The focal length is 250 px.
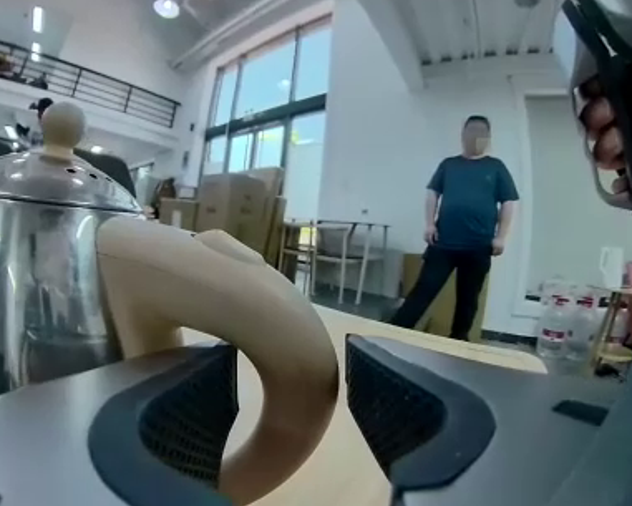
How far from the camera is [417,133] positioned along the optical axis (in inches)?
104.00

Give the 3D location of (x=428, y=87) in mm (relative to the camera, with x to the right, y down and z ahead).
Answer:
(1392, -1904, 2480)

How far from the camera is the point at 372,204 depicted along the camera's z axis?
3.016 m

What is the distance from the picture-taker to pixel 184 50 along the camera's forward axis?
15.368 ft

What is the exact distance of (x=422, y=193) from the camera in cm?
269.0

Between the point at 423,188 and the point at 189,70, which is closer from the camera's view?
the point at 423,188

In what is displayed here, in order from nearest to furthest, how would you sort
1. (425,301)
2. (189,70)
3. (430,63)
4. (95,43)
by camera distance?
1. (425,301)
2. (430,63)
3. (95,43)
4. (189,70)

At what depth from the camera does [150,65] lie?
168.16 inches

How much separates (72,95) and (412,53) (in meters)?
6.509

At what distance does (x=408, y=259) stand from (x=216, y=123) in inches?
195.89

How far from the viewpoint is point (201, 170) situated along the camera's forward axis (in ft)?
16.970

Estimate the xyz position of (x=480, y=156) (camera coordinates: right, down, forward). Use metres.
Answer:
(1.207, -0.654, 1.588)

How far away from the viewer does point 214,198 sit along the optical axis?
225.8 centimetres

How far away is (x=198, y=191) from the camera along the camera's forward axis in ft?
8.162

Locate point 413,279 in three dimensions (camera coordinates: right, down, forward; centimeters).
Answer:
(107.7, 30.7, 274.3)

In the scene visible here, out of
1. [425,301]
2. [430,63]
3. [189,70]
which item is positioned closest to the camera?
[425,301]

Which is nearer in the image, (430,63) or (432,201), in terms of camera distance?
(432,201)

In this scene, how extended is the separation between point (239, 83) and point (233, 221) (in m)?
4.195

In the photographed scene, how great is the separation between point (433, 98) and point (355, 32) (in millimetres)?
1674

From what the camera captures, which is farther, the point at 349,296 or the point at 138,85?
the point at 138,85

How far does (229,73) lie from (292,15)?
7.026ft

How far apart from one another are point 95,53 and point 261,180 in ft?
18.637

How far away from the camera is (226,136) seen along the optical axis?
4746 mm
